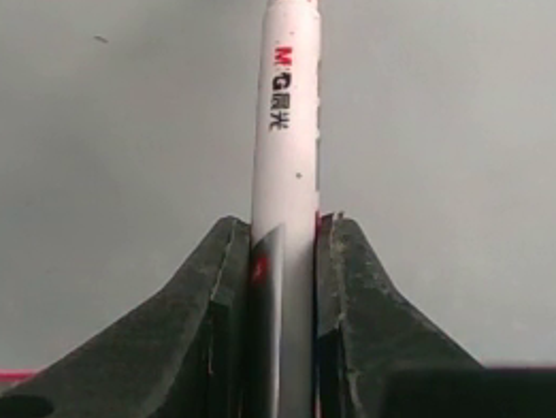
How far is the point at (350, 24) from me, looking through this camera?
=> 19.6 cm
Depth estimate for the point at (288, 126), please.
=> 14.5 cm
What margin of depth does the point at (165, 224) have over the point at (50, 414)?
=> 17.8 cm
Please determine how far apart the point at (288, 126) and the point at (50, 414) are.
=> 7.9 cm
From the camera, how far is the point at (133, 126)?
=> 21.6 cm
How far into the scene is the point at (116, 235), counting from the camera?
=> 25.2 cm
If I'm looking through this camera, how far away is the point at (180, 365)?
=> 8.9 cm
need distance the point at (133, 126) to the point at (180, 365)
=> 13.4 cm
